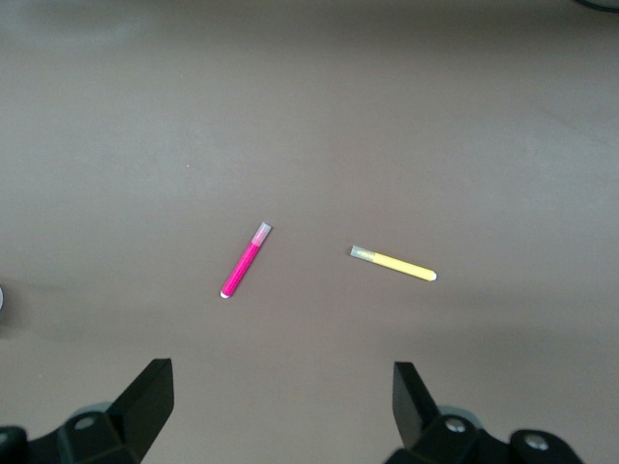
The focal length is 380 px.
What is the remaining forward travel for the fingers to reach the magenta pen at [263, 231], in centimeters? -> 41.3 cm
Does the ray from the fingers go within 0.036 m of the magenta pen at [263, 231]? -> no
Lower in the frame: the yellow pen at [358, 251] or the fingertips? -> the fingertips
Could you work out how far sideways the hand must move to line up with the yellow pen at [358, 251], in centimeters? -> right 8.5 cm
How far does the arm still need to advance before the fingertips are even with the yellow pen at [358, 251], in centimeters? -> 40.7 cm
